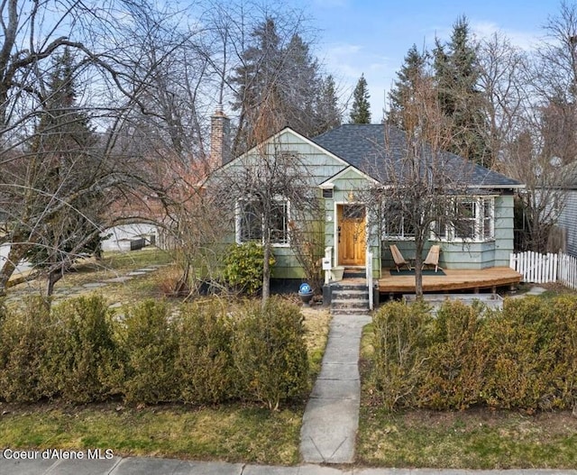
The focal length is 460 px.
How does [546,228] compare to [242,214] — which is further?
[546,228]

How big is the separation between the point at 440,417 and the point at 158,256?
629 inches

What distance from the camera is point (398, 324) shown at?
523cm

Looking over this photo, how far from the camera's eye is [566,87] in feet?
73.3

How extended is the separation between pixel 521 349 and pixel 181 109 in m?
4.81

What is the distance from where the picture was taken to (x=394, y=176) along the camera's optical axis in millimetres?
9453

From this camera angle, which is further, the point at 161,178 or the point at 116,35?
the point at 161,178

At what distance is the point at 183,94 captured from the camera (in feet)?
19.0

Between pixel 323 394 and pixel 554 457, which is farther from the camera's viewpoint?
pixel 323 394

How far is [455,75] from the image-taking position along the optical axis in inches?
1105

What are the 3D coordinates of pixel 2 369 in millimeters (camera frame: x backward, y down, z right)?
(-5422, 1567, -3407)

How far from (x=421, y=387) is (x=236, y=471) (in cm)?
220

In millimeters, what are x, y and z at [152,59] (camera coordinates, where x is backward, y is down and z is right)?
(-4828, -1883, -1438)

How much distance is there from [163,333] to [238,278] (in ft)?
21.0

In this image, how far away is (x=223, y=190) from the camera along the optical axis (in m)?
10.6

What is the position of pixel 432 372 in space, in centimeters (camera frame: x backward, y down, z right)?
(-509, 151, 161)

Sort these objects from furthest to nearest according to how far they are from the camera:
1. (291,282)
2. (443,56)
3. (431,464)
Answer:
1. (443,56)
2. (291,282)
3. (431,464)

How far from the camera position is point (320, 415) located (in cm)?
525

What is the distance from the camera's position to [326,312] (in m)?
10.8

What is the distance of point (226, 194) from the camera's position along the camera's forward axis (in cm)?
1064

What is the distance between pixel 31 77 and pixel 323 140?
12.5 metres

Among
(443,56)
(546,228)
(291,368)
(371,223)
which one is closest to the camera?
(291,368)

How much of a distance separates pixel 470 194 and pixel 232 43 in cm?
1954
